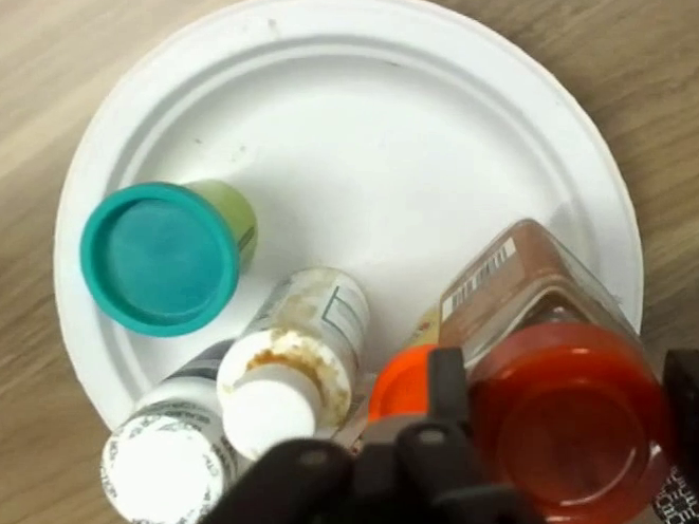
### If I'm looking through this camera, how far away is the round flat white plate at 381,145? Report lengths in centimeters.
29.1 cm

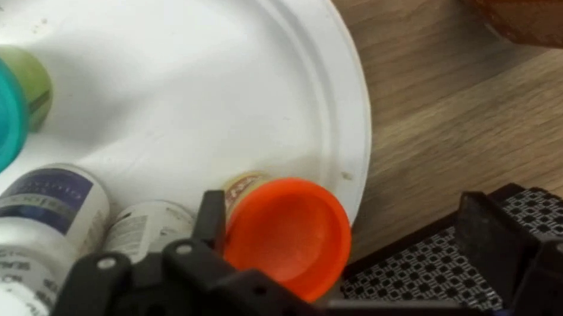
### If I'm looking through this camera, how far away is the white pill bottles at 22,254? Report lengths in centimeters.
13.4 cm

